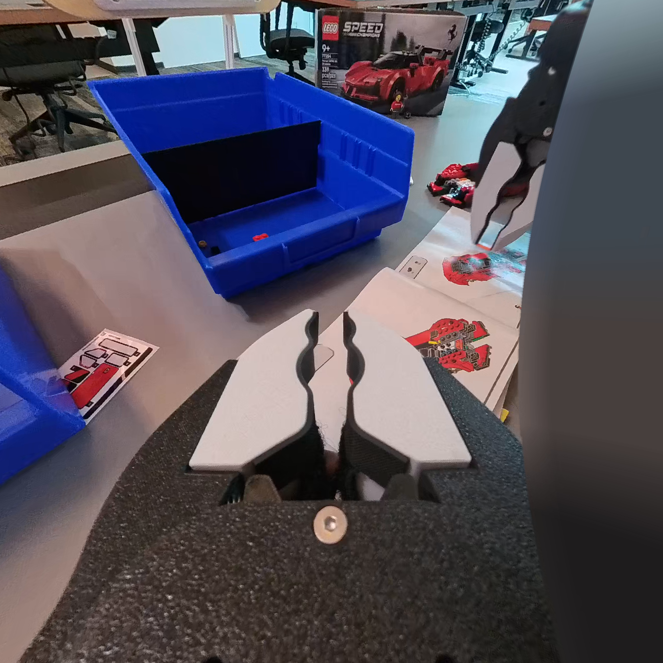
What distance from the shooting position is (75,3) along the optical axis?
0.296 meters

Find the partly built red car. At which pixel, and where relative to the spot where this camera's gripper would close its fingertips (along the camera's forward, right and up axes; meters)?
[453,184], offset (0.237, 0.168, 0.192)

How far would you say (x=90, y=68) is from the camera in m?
3.183

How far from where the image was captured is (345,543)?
0.048 m

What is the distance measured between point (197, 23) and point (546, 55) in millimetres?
5206

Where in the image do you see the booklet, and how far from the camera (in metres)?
[412,305], 0.230 metres

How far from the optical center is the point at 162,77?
0.324 meters

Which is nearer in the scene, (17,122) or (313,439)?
(313,439)

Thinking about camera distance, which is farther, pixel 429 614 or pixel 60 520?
pixel 60 520

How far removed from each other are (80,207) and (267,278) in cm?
27.4

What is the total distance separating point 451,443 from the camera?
0.221 feet

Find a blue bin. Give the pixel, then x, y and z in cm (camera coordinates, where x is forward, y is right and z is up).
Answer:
[358,229], at (26.6, 2.6, 9.7)

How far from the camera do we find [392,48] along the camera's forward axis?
51.7 centimetres

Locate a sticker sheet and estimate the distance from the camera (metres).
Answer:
(107,369), 0.204 metres

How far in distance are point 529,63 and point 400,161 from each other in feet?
20.173

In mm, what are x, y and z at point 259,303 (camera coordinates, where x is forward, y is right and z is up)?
(251, -65, 25)

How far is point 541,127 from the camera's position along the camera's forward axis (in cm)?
23.5

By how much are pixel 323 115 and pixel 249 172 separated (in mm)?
108

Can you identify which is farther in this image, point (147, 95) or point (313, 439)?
point (147, 95)

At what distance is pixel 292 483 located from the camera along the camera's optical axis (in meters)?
0.160

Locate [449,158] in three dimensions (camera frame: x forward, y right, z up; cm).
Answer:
(46.4, 19.7, 28.8)
